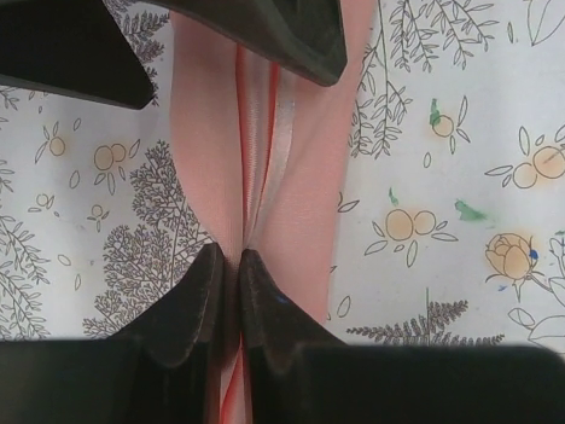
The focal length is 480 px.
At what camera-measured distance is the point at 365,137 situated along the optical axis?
0.197m

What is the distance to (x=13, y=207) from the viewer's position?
0.216m

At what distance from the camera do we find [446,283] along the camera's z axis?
0.200 meters

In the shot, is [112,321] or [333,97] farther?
[112,321]

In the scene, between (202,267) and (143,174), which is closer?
(202,267)

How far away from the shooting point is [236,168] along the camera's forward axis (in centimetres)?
14.0

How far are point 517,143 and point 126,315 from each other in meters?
0.181

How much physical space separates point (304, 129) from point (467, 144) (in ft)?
0.247

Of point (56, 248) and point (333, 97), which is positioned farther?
point (56, 248)

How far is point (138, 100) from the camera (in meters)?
0.173

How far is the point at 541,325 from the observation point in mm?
198

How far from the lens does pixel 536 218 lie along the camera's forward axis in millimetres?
194

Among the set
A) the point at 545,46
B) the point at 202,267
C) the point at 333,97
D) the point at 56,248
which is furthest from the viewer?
the point at 56,248

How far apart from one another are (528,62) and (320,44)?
0.370 ft

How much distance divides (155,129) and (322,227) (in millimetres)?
86

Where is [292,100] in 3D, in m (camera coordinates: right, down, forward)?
(0.003, -0.035, 0.149)

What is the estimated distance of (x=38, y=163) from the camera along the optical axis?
0.212 m

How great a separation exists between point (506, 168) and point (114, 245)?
0.555 feet

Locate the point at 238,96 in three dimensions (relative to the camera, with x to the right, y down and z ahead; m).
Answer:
(-0.013, -0.034, 0.139)

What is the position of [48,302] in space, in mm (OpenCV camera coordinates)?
(-112, 44, 218)

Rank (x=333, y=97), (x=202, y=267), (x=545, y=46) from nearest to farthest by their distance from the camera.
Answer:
(x=202, y=267) < (x=333, y=97) < (x=545, y=46)

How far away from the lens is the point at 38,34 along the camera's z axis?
0.136 metres

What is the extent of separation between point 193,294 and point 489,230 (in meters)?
0.139
